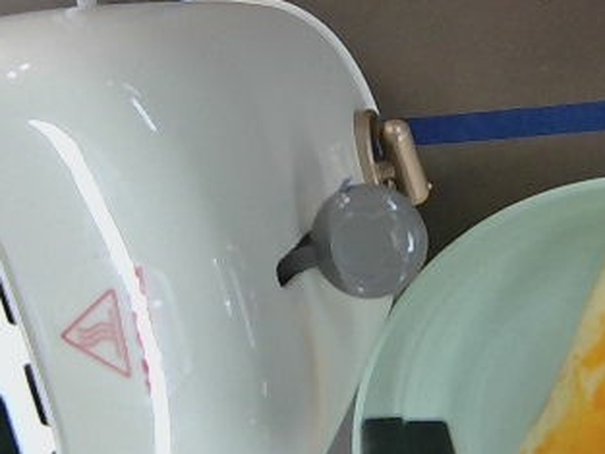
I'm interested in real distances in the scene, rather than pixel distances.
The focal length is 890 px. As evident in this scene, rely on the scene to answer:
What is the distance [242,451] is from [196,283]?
1.36 inches

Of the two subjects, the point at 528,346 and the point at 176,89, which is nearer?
the point at 176,89

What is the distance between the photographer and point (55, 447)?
0.185 m

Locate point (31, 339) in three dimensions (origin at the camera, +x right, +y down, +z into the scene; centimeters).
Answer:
(-5.3, 2.2, 17.9)

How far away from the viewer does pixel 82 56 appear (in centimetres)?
16.7

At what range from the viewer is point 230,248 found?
0.169m

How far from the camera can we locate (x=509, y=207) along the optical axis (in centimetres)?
28.6

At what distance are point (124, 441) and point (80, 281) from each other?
0.108 feet

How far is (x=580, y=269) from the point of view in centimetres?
30.6

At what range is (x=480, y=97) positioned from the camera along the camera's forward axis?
1.000ft

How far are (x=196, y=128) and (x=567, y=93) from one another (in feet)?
0.558

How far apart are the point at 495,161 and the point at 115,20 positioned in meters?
0.167

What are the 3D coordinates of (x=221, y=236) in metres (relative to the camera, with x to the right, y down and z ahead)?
(-0.015, 0.002, 0.168)

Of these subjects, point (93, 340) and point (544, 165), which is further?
point (544, 165)

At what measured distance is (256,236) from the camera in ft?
0.576

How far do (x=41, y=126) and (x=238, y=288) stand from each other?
0.047 m

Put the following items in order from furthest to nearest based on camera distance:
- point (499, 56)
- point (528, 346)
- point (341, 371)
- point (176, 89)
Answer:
point (528, 346), point (499, 56), point (341, 371), point (176, 89)

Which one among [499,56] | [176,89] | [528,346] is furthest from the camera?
[528,346]

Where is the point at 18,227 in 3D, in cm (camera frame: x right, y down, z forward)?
(-5.4, 0.0, 17.3)

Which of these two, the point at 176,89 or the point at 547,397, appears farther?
the point at 547,397

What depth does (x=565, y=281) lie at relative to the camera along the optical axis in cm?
30.9

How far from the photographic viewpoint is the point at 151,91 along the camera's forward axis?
0.167m

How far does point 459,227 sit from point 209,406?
0.544 ft
